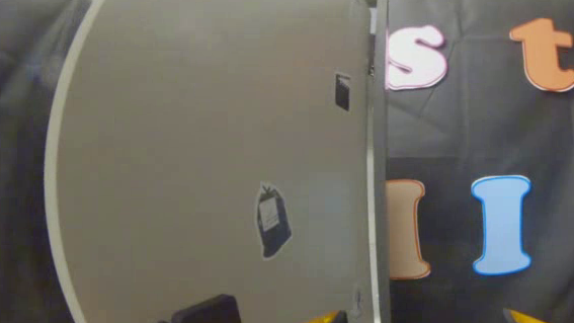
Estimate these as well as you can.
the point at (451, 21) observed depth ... 74 cm
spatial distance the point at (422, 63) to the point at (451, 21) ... 16 cm
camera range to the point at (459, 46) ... 72 cm
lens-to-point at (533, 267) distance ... 61 cm
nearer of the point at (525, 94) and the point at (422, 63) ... the point at (525, 94)
